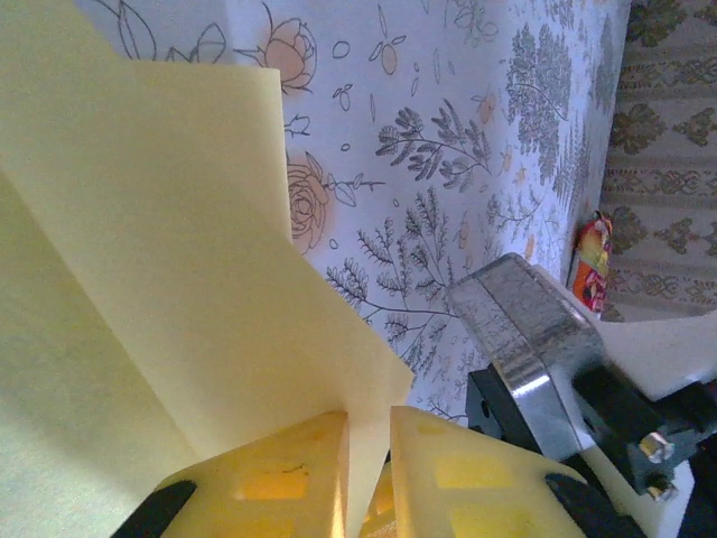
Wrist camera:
- Distance from camera: which is greater, the spot at pixel (118, 367) or the spot at pixel (557, 144)?
A. the spot at pixel (557, 144)
B. the spot at pixel (118, 367)
- A
- What distance is the spot at pixel (525, 114) from the camera at?
A. 270 millimetres
B. 757 millimetres
C. 1268 millimetres
D. 452 millimetres
- A
- Depth of the spot at pixel (411, 109) from the viewer?
A. 162 millimetres
B. 297 millimetres
- A
- What is the true 3D distance from the spot at pixel (515, 133) to the spot at pixel (597, 129)?
A. 286 millimetres
B. 569 millimetres
- A
- How far does the spot at pixel (515, 133) lie from the point of view of this shot?
A. 262 millimetres
B. 133 millimetres
C. 68 millimetres
- A
- So how far away from us is the spot at pixel (42, 95) in this picture?
A. 137 millimetres
B. 32 millimetres
C. 66 millimetres
- C
